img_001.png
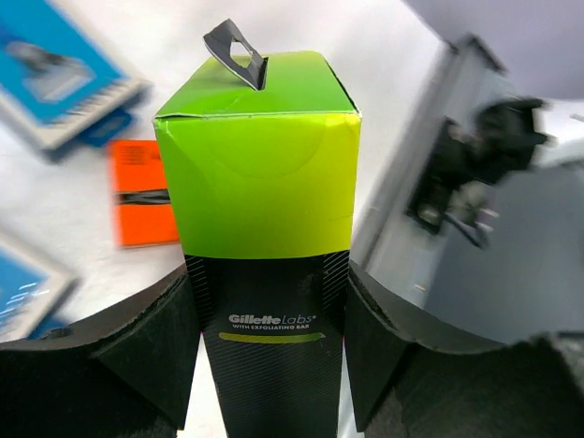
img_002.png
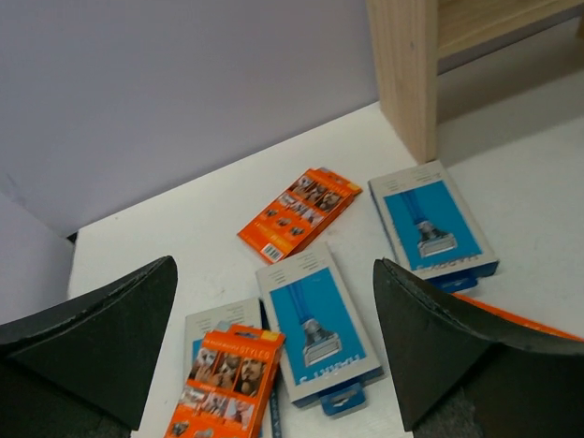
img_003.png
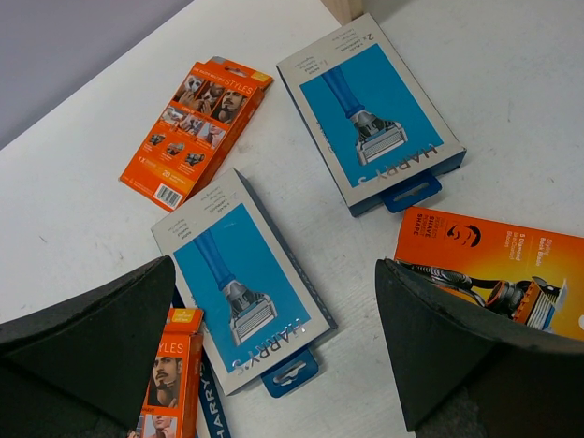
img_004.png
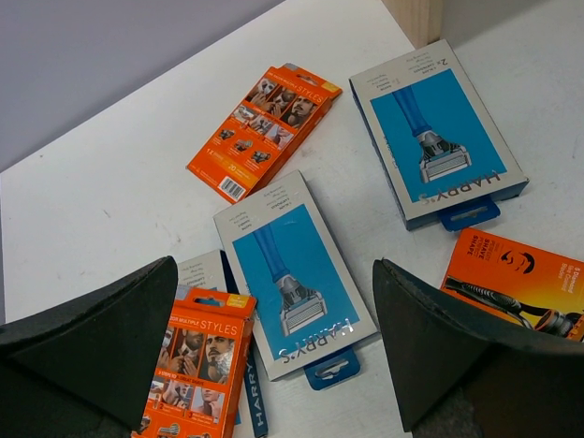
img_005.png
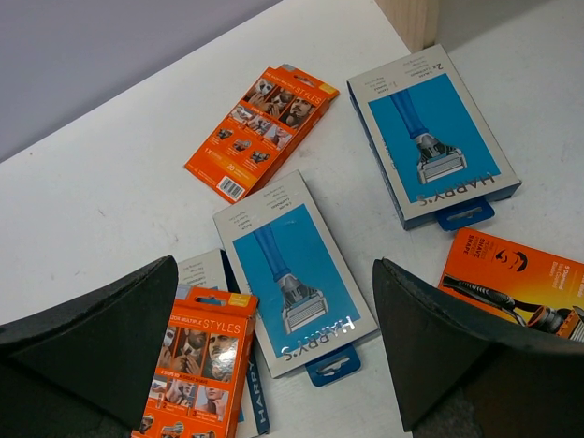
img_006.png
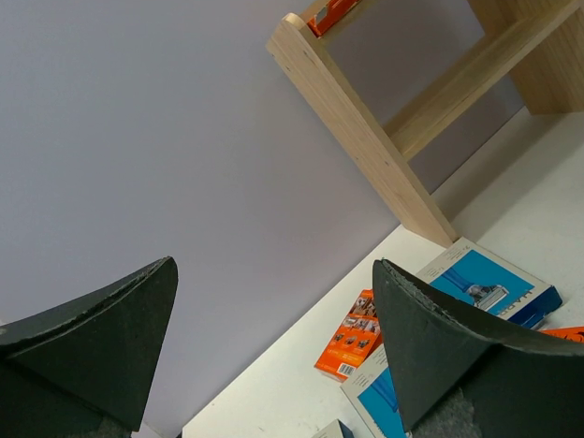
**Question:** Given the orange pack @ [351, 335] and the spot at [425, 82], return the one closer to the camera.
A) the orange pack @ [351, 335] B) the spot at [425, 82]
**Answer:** A

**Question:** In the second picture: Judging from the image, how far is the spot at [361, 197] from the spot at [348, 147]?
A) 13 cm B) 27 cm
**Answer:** A

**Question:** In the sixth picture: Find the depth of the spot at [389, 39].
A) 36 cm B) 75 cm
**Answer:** B

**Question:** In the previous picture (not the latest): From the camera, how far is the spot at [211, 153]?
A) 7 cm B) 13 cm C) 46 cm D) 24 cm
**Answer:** C

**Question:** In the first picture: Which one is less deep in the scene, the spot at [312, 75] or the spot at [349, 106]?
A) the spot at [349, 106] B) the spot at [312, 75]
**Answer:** A

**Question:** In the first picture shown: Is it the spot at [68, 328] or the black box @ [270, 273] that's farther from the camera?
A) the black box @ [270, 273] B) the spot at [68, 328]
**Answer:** A

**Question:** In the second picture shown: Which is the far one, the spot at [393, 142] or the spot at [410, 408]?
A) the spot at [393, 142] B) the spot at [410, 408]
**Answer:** A

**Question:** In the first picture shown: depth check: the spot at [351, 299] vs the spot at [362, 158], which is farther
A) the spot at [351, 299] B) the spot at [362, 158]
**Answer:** B

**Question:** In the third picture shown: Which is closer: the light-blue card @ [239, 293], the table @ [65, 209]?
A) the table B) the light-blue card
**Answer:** B

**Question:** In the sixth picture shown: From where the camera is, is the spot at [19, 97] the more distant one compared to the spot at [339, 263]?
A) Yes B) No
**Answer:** B

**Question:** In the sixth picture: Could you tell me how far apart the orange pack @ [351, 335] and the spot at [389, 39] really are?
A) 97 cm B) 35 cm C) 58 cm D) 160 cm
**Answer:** C

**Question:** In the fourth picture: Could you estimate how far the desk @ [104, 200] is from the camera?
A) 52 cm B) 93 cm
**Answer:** A

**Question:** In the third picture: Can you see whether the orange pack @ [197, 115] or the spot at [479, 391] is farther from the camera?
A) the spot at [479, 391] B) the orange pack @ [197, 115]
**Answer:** B

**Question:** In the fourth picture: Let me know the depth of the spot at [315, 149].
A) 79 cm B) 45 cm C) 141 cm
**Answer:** B

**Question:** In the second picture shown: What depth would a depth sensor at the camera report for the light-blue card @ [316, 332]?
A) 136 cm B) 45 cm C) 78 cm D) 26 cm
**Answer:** B

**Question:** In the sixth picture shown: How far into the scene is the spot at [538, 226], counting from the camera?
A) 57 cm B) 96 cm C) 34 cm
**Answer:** A

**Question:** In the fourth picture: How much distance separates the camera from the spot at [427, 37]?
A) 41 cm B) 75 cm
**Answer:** A

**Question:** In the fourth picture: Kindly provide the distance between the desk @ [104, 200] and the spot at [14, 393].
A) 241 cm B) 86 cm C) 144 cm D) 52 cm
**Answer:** D

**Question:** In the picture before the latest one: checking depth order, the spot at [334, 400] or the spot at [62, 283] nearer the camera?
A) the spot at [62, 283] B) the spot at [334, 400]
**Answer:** B

